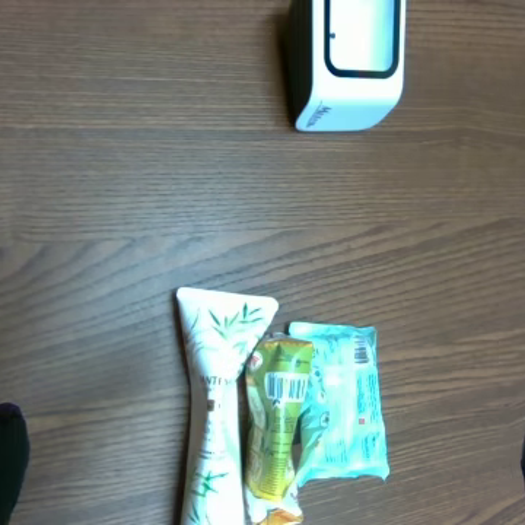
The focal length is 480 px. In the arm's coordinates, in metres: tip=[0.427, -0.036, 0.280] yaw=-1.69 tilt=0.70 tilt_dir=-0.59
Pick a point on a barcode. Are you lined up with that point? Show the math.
Barcode: pixel (286, 385)
Going straight down, the gripper lands at: (129, 361)
Error right in the image ≈ 0.106 m
Error up in the image ≈ -0.016 m
Image right, in the arm's axes = (cos(yaw), sin(yaw)) = (cos(-1.69), sin(-1.69)) = (-0.119, -0.993)
Image up, in the arm's axes = (-sin(yaw), cos(yaw)) = (0.993, -0.119)
Move = error right × image right + error up × image up = 0.106 × (-0.119, -0.993) + (-0.016) × (0.993, -0.119) = (-0.029, -0.103) m
Target = tip + move = (0.427, -0.036) + (-0.029, -0.103) = (0.398, -0.139) m
Length of the move = √((-0.029)² + (-0.103)²) = 0.107 m
Lined up (within 0.02 m)? 0.107 ≥ 0.02, so no
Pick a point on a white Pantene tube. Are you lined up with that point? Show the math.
White Pantene tube: pixel (225, 318)
Going straight down, the gripper lands at: (129, 361)
Error right in the image ≈ 0.068 m
Error up in the image ≈ 0.033 m
Image right, in the arm's axes = (cos(yaw), sin(yaw)) = (cos(-1.69), sin(-1.69)) = (-0.119, -0.993)
Image up, in the arm's axes = (-sin(yaw), cos(yaw)) = (0.993, -0.119)
Move = error right × image right + error up × image up = 0.068 × (-0.119, -0.993) + 0.033 × (0.993, -0.119) = (0.025, -0.071) m
Target = tip + move = (0.427, -0.036) + (0.025, -0.071) = (0.452, -0.107) m
Length of the move = √(0.025² + (-0.071)²) = 0.075 m
Lined up (within 0.02 m)? 0.075 ≥ 0.02, so no
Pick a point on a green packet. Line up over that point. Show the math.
Green packet: pixel (344, 452)
Going straight down, the gripper lands at: (129, 361)
Error right in the image ≈ 0.162 m
Error up in the image ≈ -0.070 m
Image right, in the arm's axes = (cos(yaw), sin(yaw)) = (cos(-1.69), sin(-1.69)) = (-0.119, -0.993)
Image up, in the arm's axes = (-sin(yaw), cos(yaw)) = (0.993, -0.119)
Move = error right × image right + error up × image up = 0.162 × (-0.119, -0.993) + (-0.070) × (0.993, -0.119) = (-0.089, -0.153) m
Target = tip + move = (0.427, -0.036) + (-0.089, -0.153) = (0.338, -0.189) m
Length of the move = √((-0.089)² + (-0.153)²) = 0.177 m
Already lined up (within 0.02 m)? 0.177 ≥ 0.02, so no
